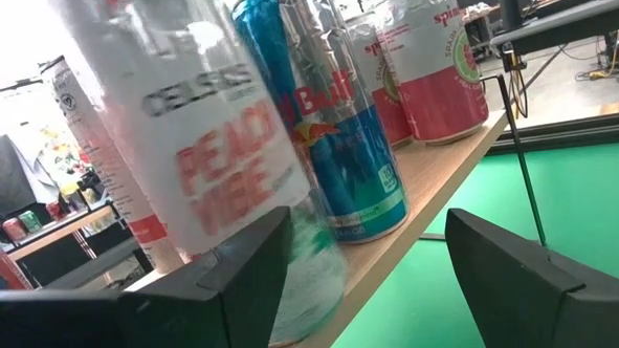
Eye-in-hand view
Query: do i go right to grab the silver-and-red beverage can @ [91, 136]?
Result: no
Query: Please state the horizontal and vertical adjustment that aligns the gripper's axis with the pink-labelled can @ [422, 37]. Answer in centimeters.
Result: right: 5.0 centimeters, up: 5.7 centimeters
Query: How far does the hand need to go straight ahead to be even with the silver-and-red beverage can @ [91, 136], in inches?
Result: approx. 3.9 inches
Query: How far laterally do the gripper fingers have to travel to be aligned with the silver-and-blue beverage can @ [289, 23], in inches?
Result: left: 1.2 inches
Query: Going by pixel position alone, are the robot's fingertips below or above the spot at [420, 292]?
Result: above
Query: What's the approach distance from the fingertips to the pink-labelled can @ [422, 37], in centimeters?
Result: approx. 16.4 centimeters
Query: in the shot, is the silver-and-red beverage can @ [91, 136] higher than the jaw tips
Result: yes
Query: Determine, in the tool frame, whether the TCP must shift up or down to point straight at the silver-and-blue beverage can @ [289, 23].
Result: up
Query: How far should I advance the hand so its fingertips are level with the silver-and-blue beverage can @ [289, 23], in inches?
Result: approx. 2.5 inches
